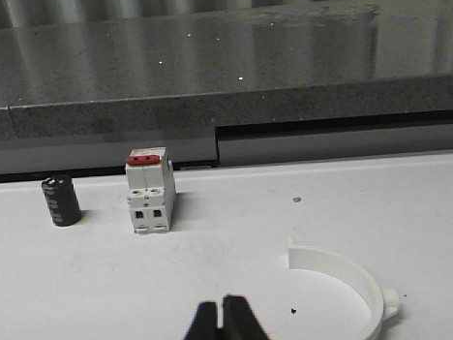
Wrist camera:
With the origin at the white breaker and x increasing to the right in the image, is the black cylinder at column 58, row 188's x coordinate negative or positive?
negative
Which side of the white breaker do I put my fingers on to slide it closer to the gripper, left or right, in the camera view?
left
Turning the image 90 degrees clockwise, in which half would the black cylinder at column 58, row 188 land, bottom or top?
top
